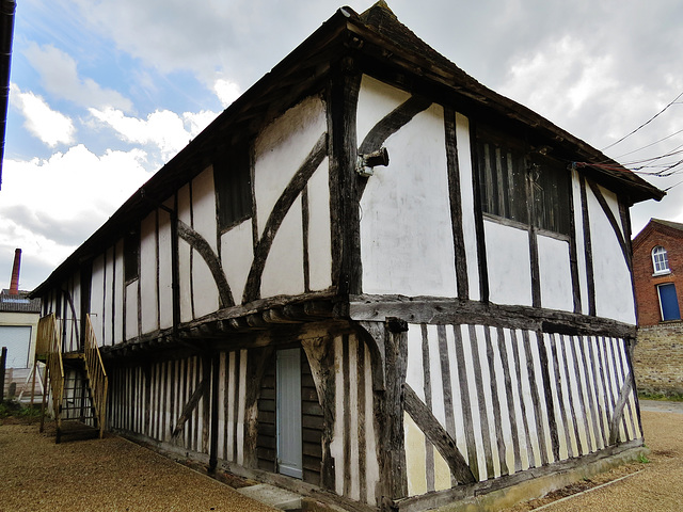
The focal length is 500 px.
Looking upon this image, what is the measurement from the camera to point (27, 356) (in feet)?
82.4

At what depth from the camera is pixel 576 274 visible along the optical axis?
7.57m

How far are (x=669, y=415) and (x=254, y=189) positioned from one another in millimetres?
13083

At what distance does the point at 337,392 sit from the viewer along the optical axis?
5.25 metres

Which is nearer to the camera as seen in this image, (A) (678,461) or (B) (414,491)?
(B) (414,491)

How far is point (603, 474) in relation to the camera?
7012mm

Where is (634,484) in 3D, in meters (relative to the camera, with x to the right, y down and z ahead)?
(3.70, 2.89, 6.27)

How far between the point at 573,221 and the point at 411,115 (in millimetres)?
3686

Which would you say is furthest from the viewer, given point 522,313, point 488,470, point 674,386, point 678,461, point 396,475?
point 674,386

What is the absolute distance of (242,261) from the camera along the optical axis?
252 inches

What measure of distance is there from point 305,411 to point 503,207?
3628 millimetres

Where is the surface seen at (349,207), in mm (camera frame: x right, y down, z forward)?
(78, -471, 4812)

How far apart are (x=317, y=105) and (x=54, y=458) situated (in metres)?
7.50

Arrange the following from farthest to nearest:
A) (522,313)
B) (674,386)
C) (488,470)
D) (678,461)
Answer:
1. (674,386)
2. (678,461)
3. (522,313)
4. (488,470)

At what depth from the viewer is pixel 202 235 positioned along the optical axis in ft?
24.8

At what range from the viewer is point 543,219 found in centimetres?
716

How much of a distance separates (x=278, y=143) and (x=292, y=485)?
4.02 meters

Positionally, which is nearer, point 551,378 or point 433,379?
point 433,379

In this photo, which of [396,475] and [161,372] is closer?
[396,475]

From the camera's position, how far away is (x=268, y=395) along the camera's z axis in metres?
6.54

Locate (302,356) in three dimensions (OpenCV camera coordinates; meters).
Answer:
(-0.47, 1.21, 5.98)

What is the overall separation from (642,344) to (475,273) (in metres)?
17.4

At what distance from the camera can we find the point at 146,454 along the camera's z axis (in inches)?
346
